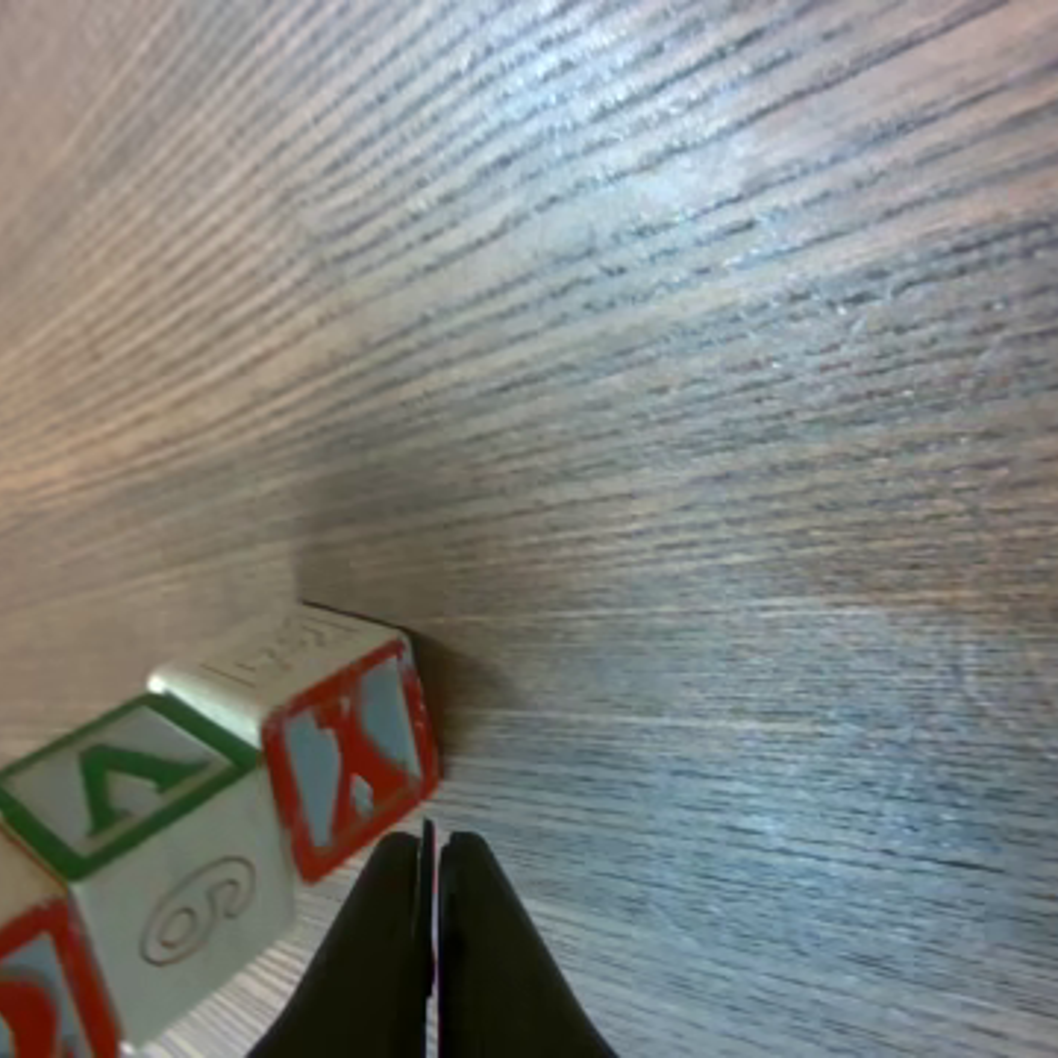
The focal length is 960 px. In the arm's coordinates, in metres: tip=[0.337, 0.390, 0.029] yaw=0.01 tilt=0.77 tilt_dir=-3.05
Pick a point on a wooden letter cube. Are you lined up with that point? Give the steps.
Wooden letter cube: at (133, 803)
Where the gripper would land if lowered straight down: (648, 703)
Offset right in the image ≈ -0.044 m
Offset up in the image ≈ -0.014 m
Image right, in the arm's axes = (cos(yaw), sin(yaw)) = (cos(0.01), sin(0.01)) = (1.000, 0.010)
Image up, in the arm's axes = (-sin(yaw), cos(yaw)) = (-0.010, 1.000)
Move = offset right × image right + offset up × image up = -0.044 × (1.000, 0.010) + (-0.014) × (-0.010, 1.000) = (-0.044, -0.014) m
Goal = tip + move = (0.337, 0.390) + (-0.044, -0.014) = (0.293, 0.376) m
Distance to move = √((-0.044)² + (-0.014)²) = 0.046 m
Lined up (within 0.02 m)? 0.046 ≥ 0.02, so no
